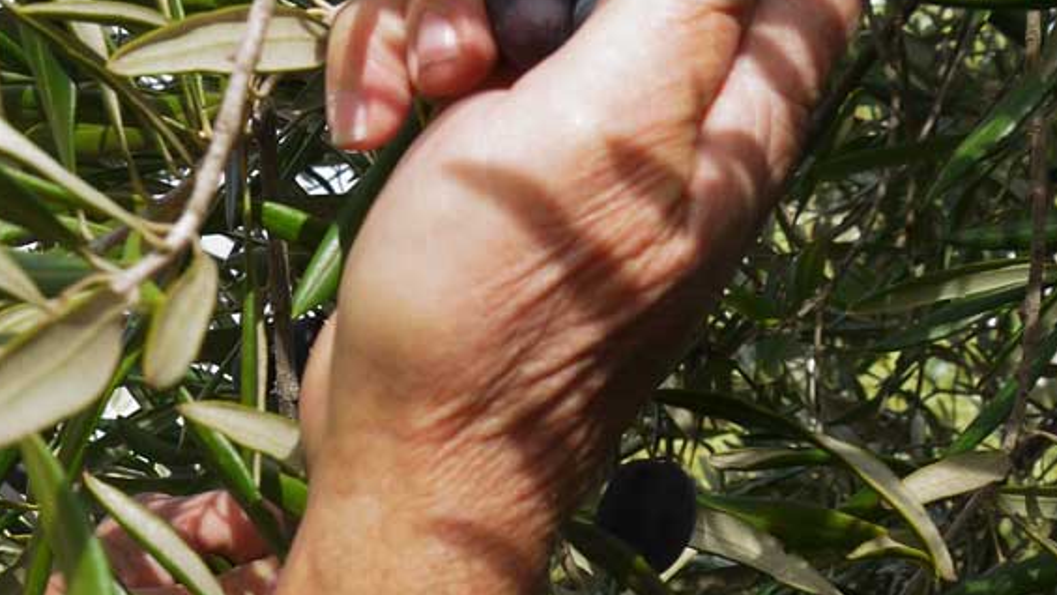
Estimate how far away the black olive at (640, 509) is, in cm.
62.7
